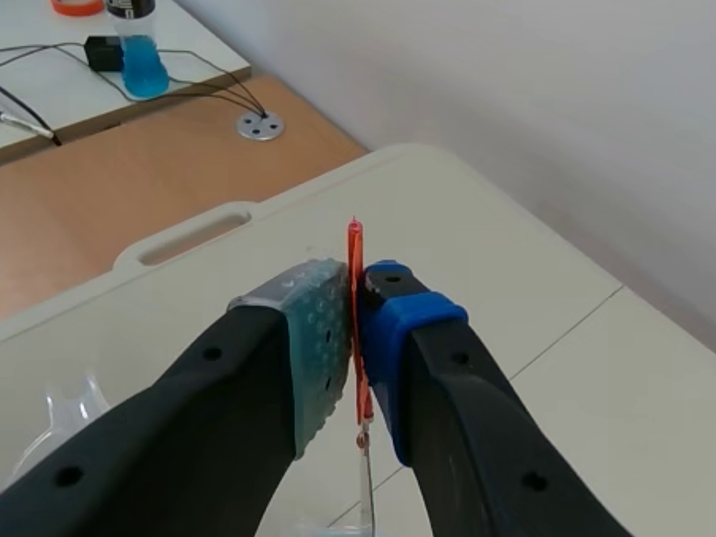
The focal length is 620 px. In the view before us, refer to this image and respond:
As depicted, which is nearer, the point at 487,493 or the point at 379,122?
the point at 487,493

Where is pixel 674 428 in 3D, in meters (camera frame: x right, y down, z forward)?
(0.241, 0.123, 0.452)

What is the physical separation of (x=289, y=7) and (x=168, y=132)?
0.271m

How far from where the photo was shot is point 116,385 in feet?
1.492

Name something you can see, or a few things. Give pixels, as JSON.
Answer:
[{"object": "thin orange handle", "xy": [355, 249]}]

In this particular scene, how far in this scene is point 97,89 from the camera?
3.369ft

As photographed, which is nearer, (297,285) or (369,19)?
(297,285)

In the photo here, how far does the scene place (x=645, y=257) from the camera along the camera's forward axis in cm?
67.0

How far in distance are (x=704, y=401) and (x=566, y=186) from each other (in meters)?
0.321

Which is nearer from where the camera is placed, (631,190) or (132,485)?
(132,485)

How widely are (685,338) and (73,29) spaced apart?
111.5 centimetres

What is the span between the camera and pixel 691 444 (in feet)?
1.455

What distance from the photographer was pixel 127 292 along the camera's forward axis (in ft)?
1.664

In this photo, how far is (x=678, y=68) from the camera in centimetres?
54.6

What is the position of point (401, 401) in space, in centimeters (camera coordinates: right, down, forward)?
(0.7, 2.2, 10.5)

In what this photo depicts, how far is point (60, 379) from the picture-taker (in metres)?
0.455

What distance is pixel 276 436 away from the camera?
101 mm

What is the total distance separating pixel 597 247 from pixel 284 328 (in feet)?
2.252
